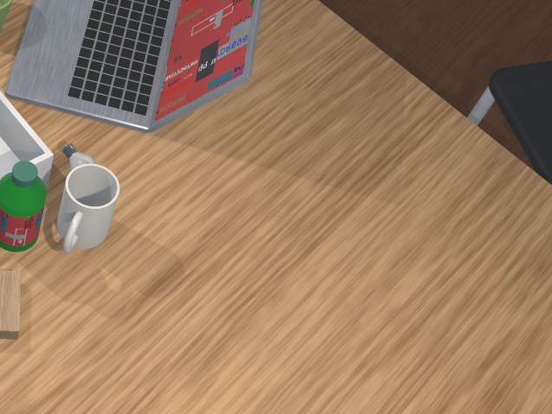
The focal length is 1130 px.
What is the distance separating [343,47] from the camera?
5.846 ft

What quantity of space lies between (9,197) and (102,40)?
1.242 feet

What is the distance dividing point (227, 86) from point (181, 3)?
0.898 feet

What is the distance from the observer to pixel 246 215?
5.111ft

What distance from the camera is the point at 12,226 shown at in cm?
138.0

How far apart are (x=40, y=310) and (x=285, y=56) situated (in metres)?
0.58

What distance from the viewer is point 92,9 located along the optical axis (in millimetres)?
1669

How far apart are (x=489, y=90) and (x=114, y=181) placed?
1107 millimetres

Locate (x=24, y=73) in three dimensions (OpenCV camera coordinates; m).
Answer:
(-0.350, -0.186, 1.571)

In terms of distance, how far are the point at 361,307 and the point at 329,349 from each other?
8.5cm

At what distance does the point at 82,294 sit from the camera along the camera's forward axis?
1.42 meters

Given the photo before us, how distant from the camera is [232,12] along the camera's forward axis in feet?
5.19

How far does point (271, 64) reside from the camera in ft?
5.65

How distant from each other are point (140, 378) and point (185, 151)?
14.01 inches

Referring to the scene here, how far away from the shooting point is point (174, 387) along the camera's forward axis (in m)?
1.39

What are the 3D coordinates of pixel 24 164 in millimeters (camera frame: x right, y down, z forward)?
(-298, -51, 1339)

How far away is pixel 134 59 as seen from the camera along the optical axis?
1638 millimetres

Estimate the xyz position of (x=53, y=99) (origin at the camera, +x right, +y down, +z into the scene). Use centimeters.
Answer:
(-30.7, -14.8, 156.0)
